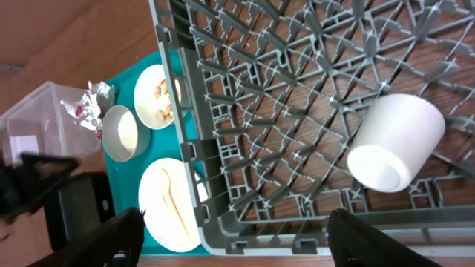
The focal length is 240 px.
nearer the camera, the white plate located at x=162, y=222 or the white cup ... The white cup
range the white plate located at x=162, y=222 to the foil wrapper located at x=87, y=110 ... 0.30 metres
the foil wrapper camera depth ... 0.54 metres
